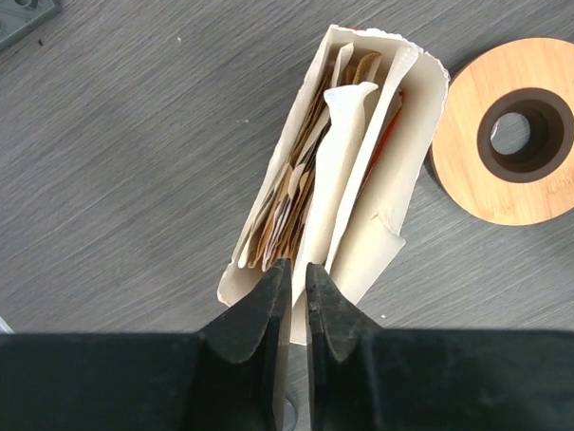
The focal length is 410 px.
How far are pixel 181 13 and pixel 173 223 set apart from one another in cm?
15.3

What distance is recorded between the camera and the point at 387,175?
0.169 m

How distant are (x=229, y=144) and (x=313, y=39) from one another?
0.095 m

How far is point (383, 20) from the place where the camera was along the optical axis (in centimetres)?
27.3

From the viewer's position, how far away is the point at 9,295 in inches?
14.34

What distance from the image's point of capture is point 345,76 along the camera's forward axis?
0.560 ft

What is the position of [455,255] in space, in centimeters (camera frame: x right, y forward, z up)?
(13.0, 31.0, -3.1)

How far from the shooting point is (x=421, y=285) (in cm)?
32.0

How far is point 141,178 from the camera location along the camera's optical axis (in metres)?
0.322

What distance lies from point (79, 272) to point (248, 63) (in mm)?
223

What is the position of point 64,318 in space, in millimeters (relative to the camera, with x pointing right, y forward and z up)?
(-194, 364, -90)

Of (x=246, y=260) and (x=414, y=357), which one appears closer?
(x=414, y=357)

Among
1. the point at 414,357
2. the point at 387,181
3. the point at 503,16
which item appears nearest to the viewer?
the point at 414,357

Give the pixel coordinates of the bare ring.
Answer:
(564, 178)

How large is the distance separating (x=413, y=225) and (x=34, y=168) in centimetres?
29.9

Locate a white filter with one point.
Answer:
[346, 149]

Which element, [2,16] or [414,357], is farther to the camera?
[2,16]

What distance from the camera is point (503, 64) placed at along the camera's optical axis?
0.817ft

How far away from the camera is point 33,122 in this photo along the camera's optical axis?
1.049ft
